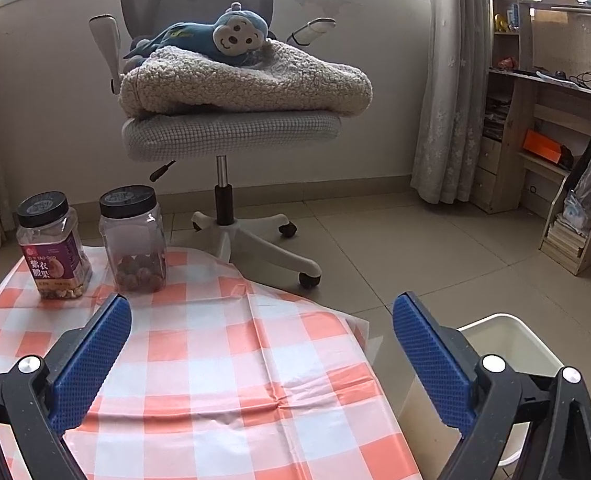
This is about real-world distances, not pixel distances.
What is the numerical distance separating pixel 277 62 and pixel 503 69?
4.262ft

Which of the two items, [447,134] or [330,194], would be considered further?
[330,194]

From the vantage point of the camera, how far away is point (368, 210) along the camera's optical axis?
1.461 metres

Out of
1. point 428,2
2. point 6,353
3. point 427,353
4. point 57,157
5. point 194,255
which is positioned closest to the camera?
point 427,353

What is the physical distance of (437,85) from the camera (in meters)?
1.203

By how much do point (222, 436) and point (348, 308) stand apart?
63.0cm

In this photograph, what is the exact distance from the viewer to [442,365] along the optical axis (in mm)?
82

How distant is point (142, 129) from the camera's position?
0.517 metres

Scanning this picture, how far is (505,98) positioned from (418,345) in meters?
1.705

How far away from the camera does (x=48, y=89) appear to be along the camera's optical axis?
3.046 feet

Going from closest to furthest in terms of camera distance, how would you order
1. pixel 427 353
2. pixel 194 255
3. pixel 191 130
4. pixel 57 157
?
pixel 427 353
pixel 191 130
pixel 194 255
pixel 57 157

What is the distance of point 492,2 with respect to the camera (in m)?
1.261

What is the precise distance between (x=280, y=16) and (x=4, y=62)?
123.9 cm

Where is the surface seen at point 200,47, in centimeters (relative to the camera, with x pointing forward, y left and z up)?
(57.7, 19.7, 40.8)

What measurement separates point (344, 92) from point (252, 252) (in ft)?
1.693

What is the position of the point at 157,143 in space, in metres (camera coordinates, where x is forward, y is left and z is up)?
(0.505, 0.238, 0.165)

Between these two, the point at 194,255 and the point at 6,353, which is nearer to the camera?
the point at 6,353

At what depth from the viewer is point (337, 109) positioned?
0.697 meters

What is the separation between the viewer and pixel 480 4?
3.265 feet

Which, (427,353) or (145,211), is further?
(145,211)

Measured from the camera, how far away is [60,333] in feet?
1.265

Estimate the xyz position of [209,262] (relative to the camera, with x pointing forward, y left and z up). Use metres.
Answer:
(0.596, 0.161, -0.044)

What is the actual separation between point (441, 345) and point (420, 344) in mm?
11
